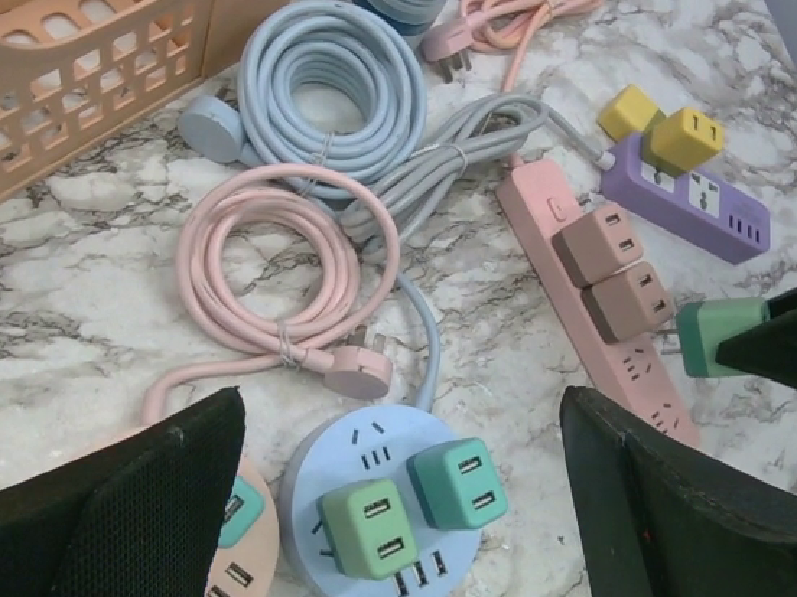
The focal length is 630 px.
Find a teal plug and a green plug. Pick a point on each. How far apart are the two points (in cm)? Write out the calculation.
Teal plug: at (464, 501), depth ≈ 29.2 cm
Green plug: at (361, 509), depth ≈ 27.0 cm
Difference across the image ≈ 4.5 cm
Depth difference = 29.2 - 27.0 = 2.2 cm
Total distance = √(difference across the image² + depth difference²) = √(4.5² + 2.2²) = 5.0 cm
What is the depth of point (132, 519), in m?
0.092
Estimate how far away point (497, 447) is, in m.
0.394
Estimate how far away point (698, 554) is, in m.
0.078
